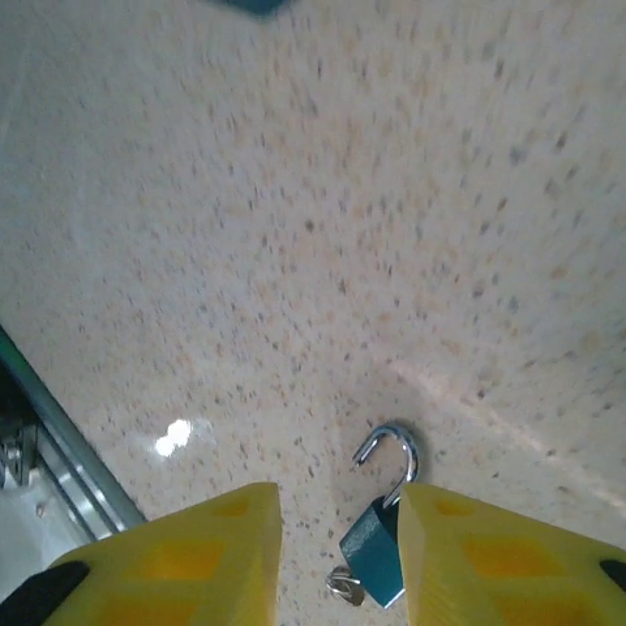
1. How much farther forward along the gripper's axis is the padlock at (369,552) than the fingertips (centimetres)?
3.9
